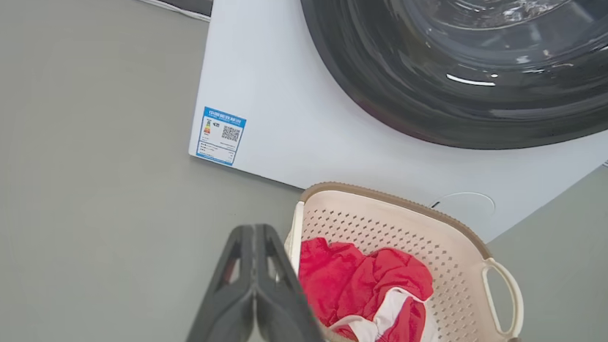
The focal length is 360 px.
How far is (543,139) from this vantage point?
0.495 m

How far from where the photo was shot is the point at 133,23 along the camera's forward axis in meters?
0.817

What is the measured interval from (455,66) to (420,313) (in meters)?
0.329

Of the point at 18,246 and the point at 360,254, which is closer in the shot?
the point at 18,246

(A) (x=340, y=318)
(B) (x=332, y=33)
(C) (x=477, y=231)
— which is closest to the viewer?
(B) (x=332, y=33)

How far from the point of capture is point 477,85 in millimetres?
470

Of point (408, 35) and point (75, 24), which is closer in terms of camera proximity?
point (408, 35)

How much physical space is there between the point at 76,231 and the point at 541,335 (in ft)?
2.585

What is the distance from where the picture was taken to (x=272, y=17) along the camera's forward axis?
1.422 feet

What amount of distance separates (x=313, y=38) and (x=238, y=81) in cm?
13.0

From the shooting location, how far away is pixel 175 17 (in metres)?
0.888

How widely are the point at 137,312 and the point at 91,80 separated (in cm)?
47.5

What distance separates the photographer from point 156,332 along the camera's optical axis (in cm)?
43.8

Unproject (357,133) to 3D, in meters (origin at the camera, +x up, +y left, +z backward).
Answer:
(0.056, -0.076, -0.555)

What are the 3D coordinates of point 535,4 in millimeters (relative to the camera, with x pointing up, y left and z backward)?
(190, -261, -442)

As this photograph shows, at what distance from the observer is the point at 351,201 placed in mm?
539

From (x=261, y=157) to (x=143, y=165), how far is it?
0.666ft

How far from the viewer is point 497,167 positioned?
1.928ft

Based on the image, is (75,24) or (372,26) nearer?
(372,26)

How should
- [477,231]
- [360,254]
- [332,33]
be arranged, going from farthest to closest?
1. [477,231]
2. [360,254]
3. [332,33]

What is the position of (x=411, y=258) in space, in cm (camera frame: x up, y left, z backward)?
(-13.6, -16.3, -57.7)

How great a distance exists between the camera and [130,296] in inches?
17.92

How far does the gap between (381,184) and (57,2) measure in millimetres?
832
